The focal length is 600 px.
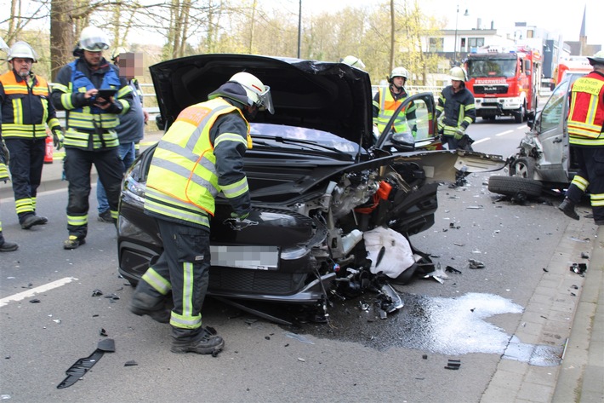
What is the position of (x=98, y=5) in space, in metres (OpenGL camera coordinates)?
(-4.74, 4.55, -14.01)

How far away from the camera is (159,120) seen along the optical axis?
5.46 meters

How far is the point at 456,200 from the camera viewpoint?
940cm

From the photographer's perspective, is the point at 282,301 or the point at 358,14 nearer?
the point at 282,301

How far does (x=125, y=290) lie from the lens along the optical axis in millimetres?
4852

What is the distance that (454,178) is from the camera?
17.9 ft

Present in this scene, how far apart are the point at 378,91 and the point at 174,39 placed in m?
11.0

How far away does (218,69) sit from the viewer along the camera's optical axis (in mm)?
4801

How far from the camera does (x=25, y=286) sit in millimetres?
4848

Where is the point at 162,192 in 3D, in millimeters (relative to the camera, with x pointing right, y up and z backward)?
(-832, 51, -3602)

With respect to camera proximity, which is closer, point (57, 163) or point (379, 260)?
point (379, 260)

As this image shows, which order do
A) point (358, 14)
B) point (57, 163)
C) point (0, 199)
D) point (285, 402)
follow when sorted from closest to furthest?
point (285, 402)
point (0, 199)
point (57, 163)
point (358, 14)

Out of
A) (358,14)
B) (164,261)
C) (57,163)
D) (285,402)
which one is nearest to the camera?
(285,402)

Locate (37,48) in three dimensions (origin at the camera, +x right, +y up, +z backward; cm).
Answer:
(-717, 413, -1634)

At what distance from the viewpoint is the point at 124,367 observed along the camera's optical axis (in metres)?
3.54

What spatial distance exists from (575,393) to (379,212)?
2.26 m

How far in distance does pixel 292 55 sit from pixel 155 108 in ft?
109

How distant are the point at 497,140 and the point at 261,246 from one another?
1550cm

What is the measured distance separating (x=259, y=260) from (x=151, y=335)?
884 millimetres

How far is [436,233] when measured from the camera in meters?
7.19

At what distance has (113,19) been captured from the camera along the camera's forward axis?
614 inches

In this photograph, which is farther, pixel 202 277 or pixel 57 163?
pixel 57 163

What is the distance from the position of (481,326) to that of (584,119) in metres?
3.16
